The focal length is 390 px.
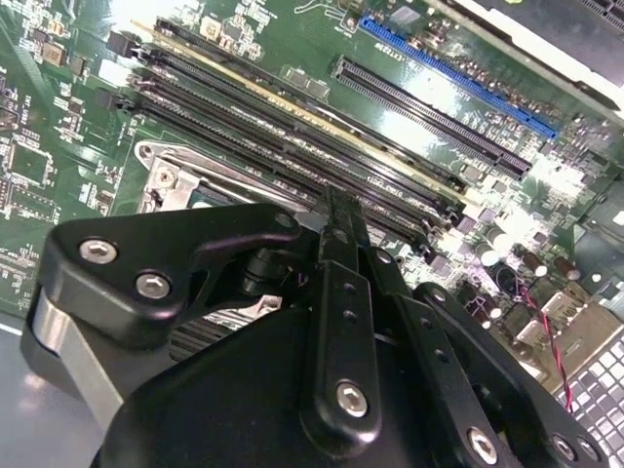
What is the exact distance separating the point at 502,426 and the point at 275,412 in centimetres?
6.0

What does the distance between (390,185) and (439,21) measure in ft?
0.29

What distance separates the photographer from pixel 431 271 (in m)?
0.19

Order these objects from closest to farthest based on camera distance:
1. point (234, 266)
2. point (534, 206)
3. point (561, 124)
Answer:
point (234, 266) → point (561, 124) → point (534, 206)

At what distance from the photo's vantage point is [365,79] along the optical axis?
0.484ft

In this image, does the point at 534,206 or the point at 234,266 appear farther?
the point at 534,206

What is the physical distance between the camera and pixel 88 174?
0.571ft

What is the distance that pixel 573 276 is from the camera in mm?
179

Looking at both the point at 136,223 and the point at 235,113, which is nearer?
the point at 136,223

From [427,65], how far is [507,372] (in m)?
0.11

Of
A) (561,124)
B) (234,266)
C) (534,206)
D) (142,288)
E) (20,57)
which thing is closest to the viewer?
(142,288)

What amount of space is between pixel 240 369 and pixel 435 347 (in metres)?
0.04

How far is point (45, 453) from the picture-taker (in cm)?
16.5

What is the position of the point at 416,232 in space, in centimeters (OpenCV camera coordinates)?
(4.9, 0.0, 18.0)

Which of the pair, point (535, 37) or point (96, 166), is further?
point (96, 166)

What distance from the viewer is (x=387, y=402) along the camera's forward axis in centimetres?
7.5

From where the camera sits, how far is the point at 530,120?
0.15 m

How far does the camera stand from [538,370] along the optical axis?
0.18 m

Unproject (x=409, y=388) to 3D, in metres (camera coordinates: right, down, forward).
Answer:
(0.021, 0.033, 0.080)

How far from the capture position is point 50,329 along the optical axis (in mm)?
71

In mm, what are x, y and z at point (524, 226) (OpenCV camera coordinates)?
(102, -3, 182)

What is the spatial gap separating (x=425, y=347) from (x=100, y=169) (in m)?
0.16

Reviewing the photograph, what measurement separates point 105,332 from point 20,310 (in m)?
0.18
